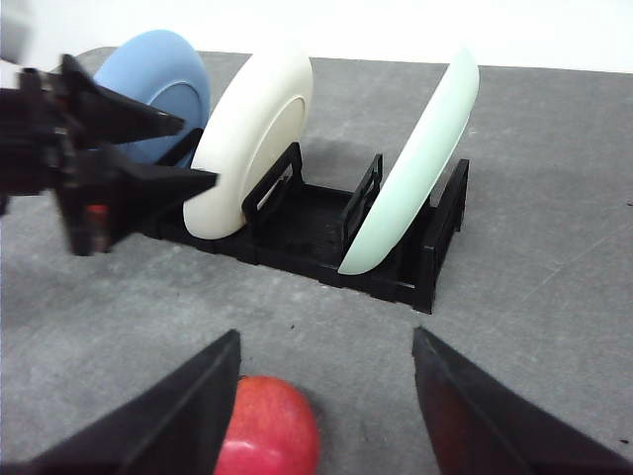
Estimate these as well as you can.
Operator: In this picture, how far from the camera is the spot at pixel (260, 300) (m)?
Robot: 0.410 m.
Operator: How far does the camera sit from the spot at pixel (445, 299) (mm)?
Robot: 386 mm.
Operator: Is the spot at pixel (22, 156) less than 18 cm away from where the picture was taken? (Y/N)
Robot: N.
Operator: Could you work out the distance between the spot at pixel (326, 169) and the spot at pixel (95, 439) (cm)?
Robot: 48.5 cm.
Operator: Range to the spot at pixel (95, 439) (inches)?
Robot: 2.9 in.
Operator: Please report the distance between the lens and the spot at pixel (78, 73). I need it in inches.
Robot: 11.8 in.
